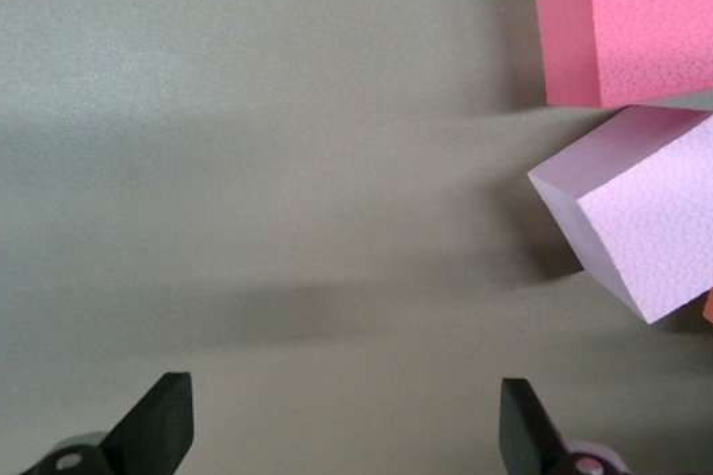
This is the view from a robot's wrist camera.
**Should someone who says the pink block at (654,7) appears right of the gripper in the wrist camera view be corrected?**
no

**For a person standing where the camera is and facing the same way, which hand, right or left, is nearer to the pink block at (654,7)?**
right

